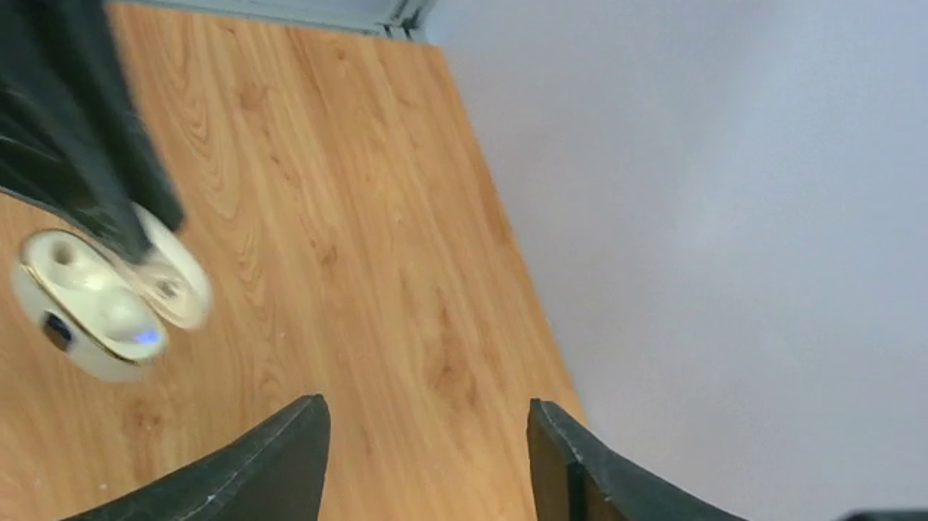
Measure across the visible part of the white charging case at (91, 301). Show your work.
Physical span ≈ 5.3 cm
Endpoints: (48, 339), (171, 233)
Span in pixels = √((171 - 48)² + (339 - 233)²) = 162 px
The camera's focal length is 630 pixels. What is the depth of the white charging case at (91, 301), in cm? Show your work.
Depth = focal length × physical span / span in pixels = 630 × 5.3 / 162 = 20.6 cm
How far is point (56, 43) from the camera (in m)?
0.173
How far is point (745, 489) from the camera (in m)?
0.555
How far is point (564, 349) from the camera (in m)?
0.711
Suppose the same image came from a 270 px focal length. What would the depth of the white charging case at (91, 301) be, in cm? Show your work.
Depth = focal length × physical span / span in pixels = 270 × 5.3 / 162 = 8.8 cm
